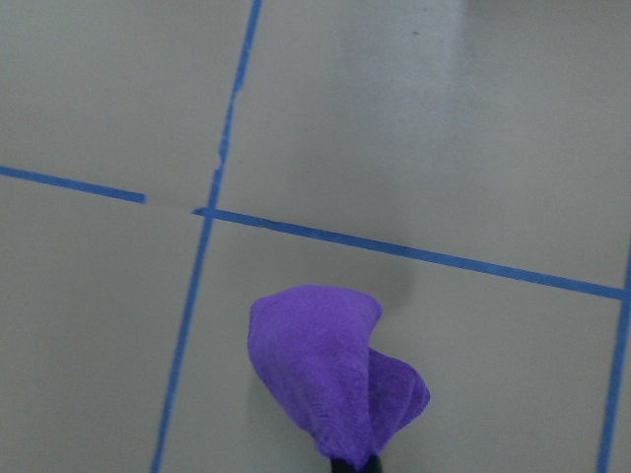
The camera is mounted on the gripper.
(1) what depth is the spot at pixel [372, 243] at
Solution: ~452 mm.
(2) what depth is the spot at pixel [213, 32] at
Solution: ~500 mm.
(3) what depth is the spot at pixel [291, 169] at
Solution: ~472 mm.
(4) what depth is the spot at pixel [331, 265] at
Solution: ~457 mm.
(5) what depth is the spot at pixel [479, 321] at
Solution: ~431 mm.
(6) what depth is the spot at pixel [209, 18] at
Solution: ~502 mm.
